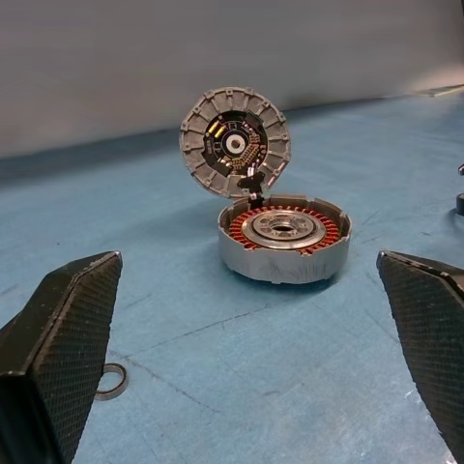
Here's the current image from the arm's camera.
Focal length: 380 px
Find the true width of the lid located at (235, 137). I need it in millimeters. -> Something like 85 millimeters.
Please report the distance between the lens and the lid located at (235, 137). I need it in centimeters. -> Around 30.3 centimeters.
